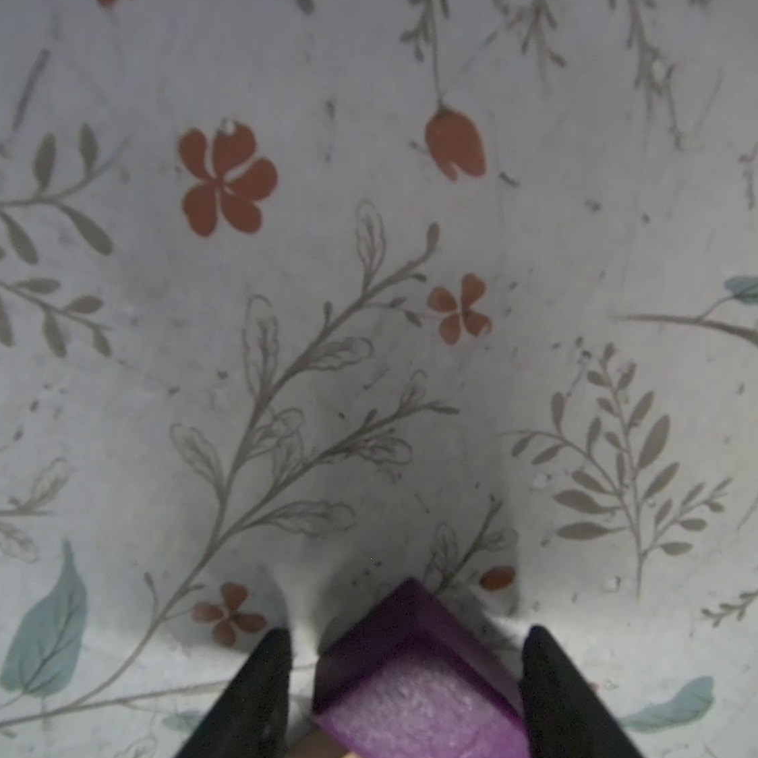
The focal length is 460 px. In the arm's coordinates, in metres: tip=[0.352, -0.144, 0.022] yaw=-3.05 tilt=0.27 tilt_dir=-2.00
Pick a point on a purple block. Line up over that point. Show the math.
Purple block: pixel (422, 697)
Spot straight below the gripper: (403, 650)
Error right in the picture ≈ 0.002 m
Error up in the picture ≈ -0.001 m
Picture right, in the arm's axes = (cos(yaw), sin(yaw)) = (cos(-3.05), sin(-3.05)) = (-0.996, -0.091)
Picture up, in the arm's axes = (-sin(yaw), cos(yaw)) = (0.091, -0.996)
Move = error right × picture right + error up × picture up = 0.002 × (-0.996, -0.091) + (-0.001) × (0.091, -0.996) = (-0.002, 0.001) m
Goal = tip + move = (0.352, -0.144) + (-0.002, 0.001) = (0.350, -0.143) m
Length of the move = √((-0.002)² + 0.001²) = 0.002 m
Lined up before the move (within 0.02 m)? 0.002 < 0.02, so yes
